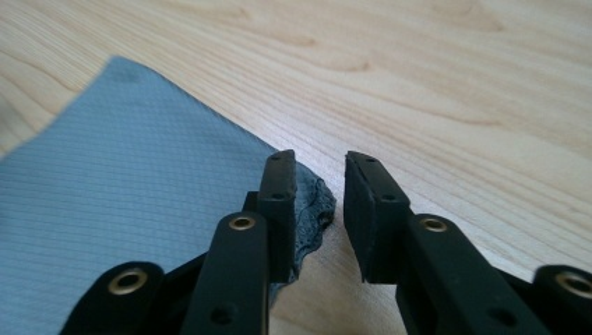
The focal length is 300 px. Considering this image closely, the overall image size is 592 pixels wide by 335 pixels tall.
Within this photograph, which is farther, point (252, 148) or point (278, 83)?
point (278, 83)

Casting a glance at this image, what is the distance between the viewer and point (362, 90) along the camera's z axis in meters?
0.147

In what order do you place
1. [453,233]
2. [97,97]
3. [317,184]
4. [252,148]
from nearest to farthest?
1. [453,233]
2. [317,184]
3. [252,148]
4. [97,97]

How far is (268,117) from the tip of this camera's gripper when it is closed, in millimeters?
49

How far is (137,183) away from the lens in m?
0.129

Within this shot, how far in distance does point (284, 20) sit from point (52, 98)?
13.3cm

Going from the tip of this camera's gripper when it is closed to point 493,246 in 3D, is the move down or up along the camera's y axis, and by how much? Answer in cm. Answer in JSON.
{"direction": "down", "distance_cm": 2.0}

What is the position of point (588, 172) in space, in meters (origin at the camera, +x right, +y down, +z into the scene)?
(0.117, 0.002, 0.120)

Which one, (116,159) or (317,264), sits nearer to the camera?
(317,264)

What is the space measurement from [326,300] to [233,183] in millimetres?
57

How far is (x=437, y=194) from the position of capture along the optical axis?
0.394 ft

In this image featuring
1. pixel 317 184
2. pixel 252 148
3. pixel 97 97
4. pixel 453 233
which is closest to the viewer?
pixel 453 233

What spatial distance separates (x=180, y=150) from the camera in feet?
0.436

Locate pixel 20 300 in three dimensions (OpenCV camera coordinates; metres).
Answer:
(-0.099, 0.048, 0.108)

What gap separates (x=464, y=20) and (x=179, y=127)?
16.1 cm

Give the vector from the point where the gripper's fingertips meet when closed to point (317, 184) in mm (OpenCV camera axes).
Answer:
(-1, -2, -4)

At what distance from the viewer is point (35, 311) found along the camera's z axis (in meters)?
0.106

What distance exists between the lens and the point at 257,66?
159mm

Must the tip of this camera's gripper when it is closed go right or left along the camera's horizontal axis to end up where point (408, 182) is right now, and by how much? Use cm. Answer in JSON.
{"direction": "right", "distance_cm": 3.7}

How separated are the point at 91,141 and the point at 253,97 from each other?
78 millimetres

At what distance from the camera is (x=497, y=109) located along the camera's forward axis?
0.448ft

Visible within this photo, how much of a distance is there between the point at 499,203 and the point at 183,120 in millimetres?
137

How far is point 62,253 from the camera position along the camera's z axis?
0.379 ft

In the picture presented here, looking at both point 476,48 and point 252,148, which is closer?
point 252,148

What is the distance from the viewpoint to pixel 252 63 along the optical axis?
0.160 m

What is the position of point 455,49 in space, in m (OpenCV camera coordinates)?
(0.083, -0.061, 0.155)
